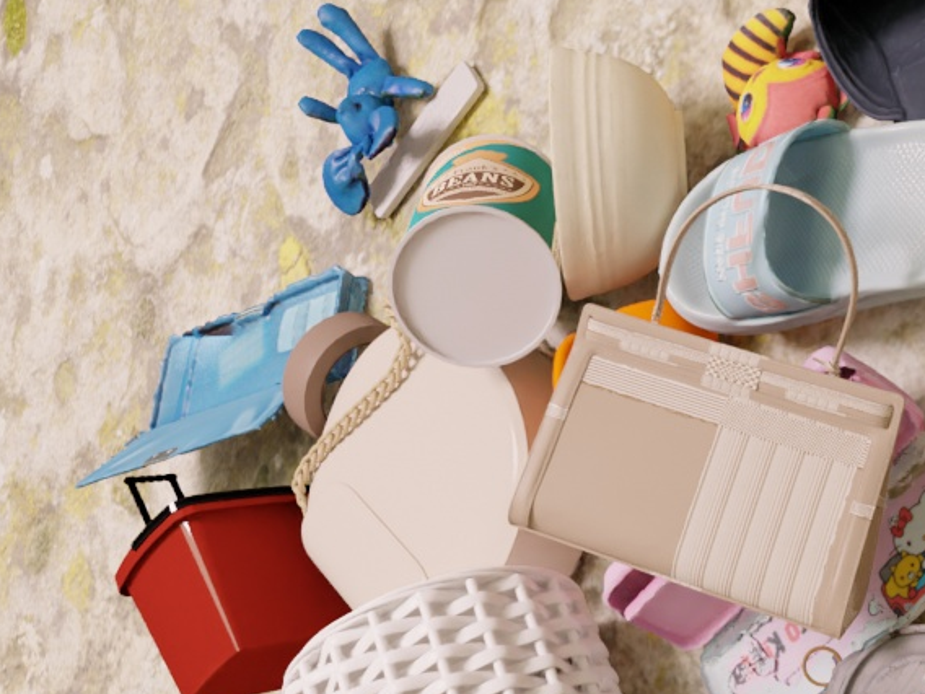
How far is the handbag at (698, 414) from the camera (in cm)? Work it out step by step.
Opposite edges: (804, 190), (666, 580)
True span ≈ 20.2 cm
Apparent span = √((804 − 666)² + (580 − 190)²) = 414 px
Focal length ≈ 1490 px
Depth = focal length × true span / apparent span = 1490 × 20.2 / 414 = 72.7 cm
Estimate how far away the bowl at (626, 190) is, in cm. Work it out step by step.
Opposite edges: (577, 50), (587, 299)
True span ≈ 14.9 cm
Apparent span = √((587 − 577)² + (299 − 50)²) = 249 px
Depth = focal length × true span / apparent span = 1490 × 14.9 / 249 = 89.2 cm
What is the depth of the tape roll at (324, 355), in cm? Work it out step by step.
Opposite edges: (367, 314), (296, 426)
True span ≈ 9.2 cm
Apparent span = √((367 − 296)² + (426 − 314)²) = 133 px
Depth = focal length × true span / apparent span = 1490 × 9.2 / 133 = 103.1 cm
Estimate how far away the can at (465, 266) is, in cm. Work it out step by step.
Opposite edges: (480, 136), (480, 367)
True span ≈ 14.2 cm
Apparent span = 367 − 136 = 231 px
Depth = focal length × true span / apparent span = 1490 × 14.2 / 231 = 91.6 cm
